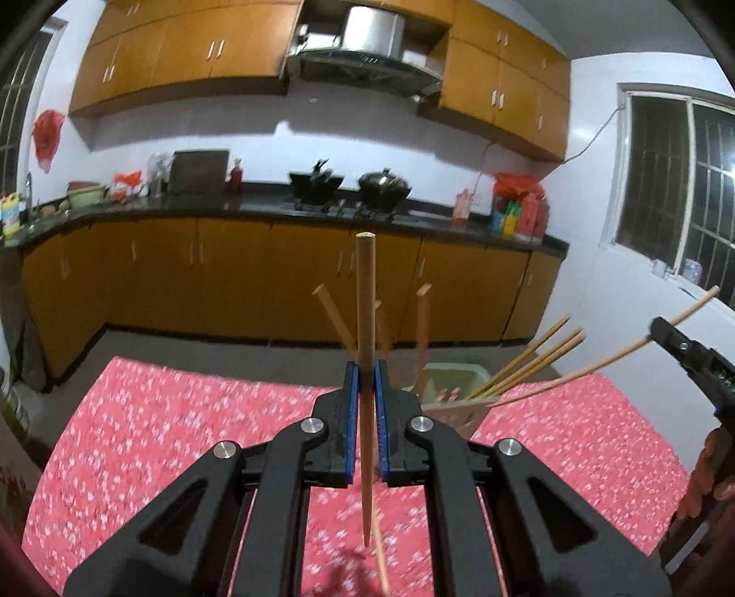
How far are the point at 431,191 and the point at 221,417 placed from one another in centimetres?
192.6

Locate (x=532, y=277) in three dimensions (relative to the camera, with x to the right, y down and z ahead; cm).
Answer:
(113.1, -14.3, 169.1)

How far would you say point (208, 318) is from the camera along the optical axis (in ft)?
4.47

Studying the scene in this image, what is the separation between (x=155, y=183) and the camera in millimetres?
1361

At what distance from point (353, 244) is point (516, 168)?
1.64 meters

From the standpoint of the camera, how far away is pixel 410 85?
1339 millimetres

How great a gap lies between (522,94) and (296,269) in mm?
1866

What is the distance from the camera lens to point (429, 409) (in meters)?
0.26

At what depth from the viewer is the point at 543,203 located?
1.72 m

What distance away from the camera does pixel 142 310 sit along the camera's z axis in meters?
1.25

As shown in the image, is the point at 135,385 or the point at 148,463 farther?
the point at 135,385

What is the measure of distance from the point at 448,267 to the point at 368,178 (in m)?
0.67

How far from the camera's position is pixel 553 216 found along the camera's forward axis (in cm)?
178.2

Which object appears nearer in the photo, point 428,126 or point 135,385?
point 135,385

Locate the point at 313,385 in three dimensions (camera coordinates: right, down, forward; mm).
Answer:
(-258, 425, 1313)

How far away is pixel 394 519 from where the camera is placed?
0.26 meters

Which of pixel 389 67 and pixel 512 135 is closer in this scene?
pixel 389 67

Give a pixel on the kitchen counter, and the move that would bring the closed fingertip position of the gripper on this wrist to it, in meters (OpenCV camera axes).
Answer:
[285,207], offset (-0.407, -0.493, 1.208)
